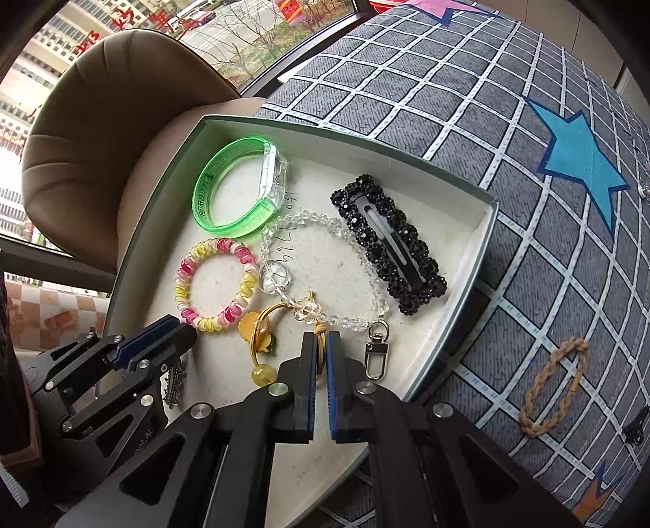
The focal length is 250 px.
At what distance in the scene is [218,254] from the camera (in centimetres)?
16.1

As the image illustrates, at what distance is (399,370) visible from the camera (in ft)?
0.388

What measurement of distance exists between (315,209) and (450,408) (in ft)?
0.407

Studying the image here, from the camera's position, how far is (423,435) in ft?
0.203

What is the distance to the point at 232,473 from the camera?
0.140 feet

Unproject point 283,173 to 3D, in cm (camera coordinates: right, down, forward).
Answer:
(-2.3, -6.8, 15.3)

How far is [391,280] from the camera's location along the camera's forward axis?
0.120 metres

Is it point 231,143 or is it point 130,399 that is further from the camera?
point 231,143

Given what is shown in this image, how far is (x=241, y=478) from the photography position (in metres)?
0.042

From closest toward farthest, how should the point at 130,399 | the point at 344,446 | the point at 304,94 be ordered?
the point at 130,399, the point at 344,446, the point at 304,94

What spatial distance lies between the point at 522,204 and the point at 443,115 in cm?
8.2

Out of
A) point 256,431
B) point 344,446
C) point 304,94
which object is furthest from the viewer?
point 304,94

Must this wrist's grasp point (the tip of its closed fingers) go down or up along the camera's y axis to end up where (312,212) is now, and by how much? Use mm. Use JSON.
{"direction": "up", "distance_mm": 75}

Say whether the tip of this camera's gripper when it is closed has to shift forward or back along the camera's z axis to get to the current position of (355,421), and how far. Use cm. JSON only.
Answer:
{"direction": "back", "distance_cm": 6.0}

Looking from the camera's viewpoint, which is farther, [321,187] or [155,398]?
[321,187]

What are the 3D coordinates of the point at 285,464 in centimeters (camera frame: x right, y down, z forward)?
(-2.1, 12.0, 12.6)

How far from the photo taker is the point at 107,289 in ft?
2.392

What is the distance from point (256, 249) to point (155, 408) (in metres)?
0.109

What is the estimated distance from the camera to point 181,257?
0.576 ft

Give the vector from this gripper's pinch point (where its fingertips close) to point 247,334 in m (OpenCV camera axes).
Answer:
(-0.043, -0.003, 0.010)

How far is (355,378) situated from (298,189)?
11.6 centimetres

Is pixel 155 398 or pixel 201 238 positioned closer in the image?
pixel 155 398

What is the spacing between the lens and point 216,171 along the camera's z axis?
0.172 metres

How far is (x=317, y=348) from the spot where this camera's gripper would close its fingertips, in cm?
1.6

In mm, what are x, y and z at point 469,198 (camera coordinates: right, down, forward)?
(71, -37, 98)

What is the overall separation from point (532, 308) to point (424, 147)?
0.119 meters

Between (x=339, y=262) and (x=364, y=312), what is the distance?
0.098ft
